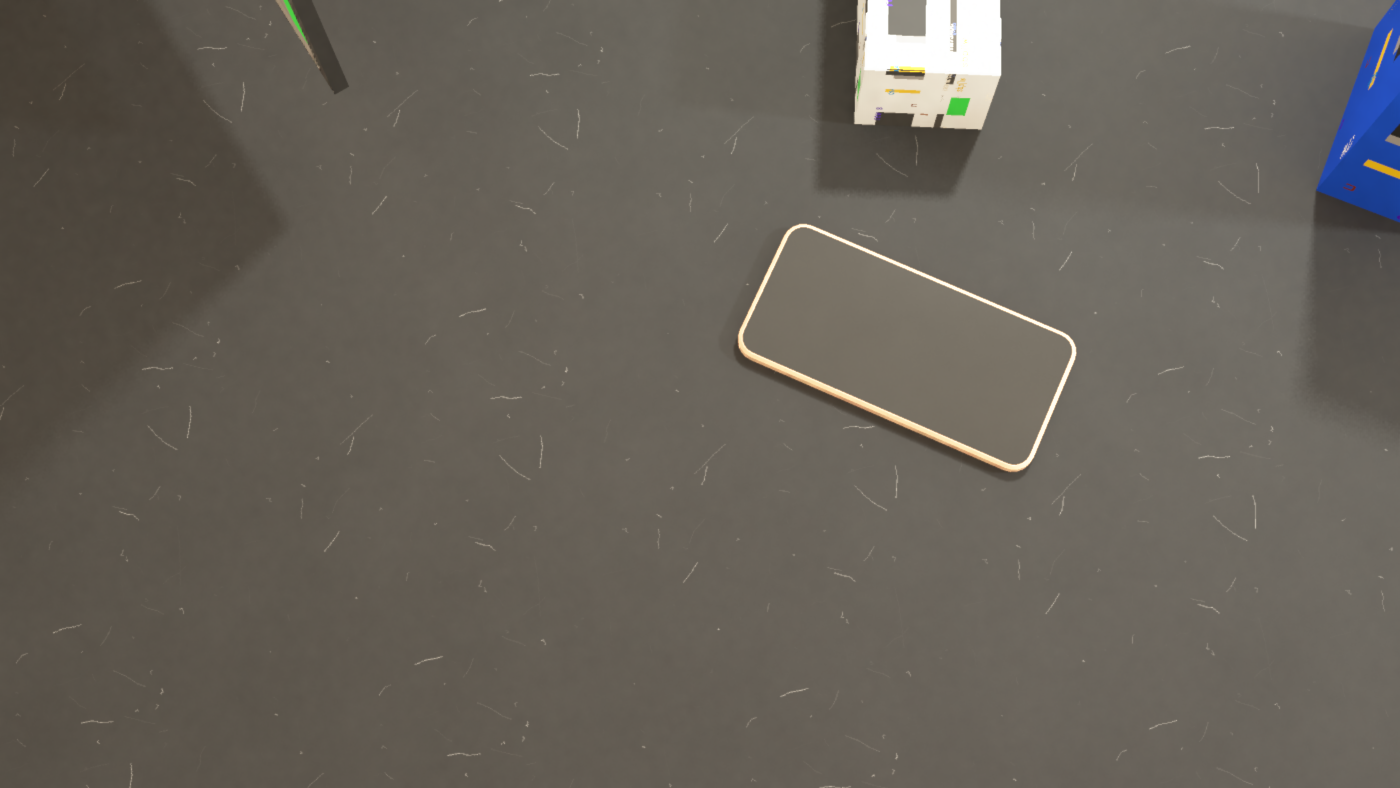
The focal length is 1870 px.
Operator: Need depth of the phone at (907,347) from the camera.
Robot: 94.4 cm
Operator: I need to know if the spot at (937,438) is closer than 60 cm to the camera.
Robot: No
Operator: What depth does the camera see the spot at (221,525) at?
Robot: 92.9 cm
